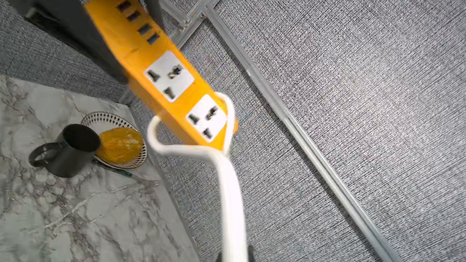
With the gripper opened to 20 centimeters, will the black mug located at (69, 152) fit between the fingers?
yes

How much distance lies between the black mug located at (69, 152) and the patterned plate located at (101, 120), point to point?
~24.3 centimeters

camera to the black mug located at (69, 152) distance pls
~47.5 centimeters

